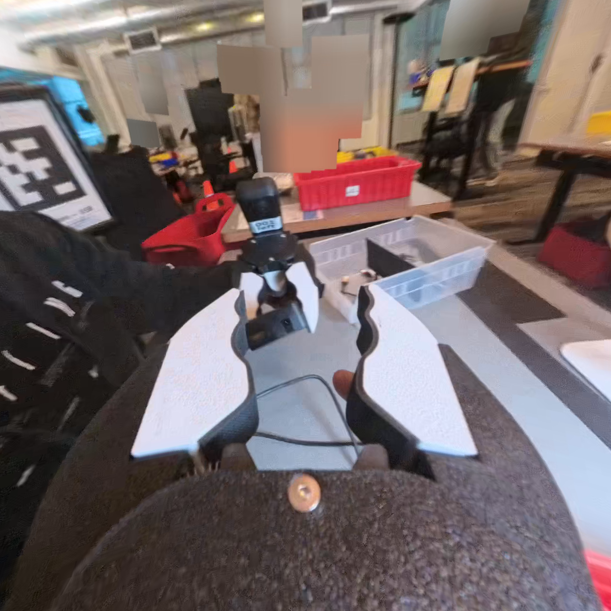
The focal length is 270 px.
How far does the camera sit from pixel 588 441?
292 mm

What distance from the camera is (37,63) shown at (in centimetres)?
428.2

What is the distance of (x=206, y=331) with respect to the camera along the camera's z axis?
9.6 centimetres

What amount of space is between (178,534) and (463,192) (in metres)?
4.092

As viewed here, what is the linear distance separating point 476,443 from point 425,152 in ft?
13.602

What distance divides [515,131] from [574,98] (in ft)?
3.695

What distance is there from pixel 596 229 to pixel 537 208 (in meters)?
1.307

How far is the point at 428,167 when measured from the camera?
3.613 m

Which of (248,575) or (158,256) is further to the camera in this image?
(158,256)

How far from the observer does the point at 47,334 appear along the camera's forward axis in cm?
32.4

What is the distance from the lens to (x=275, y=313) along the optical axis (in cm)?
25.7

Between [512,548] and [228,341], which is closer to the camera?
[512,548]

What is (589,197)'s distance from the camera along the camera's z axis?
272.1cm

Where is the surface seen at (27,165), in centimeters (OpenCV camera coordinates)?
(-60.7, -30.7, 57.9)

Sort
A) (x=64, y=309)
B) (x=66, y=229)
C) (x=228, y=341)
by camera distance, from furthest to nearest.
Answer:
(x=66, y=229) → (x=64, y=309) → (x=228, y=341)

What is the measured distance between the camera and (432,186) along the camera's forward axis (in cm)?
344.4

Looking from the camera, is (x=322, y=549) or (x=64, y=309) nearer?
(x=322, y=549)

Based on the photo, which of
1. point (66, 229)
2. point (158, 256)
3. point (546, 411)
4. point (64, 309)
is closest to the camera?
point (546, 411)

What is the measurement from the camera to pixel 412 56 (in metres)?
4.670

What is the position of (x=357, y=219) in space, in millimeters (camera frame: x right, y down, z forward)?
(166, -277, 852)

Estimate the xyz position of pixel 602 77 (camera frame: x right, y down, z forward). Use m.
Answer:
(3.707, -2.847, 3.345)

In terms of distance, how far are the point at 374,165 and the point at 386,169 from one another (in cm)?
25.7

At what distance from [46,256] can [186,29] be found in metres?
6.582
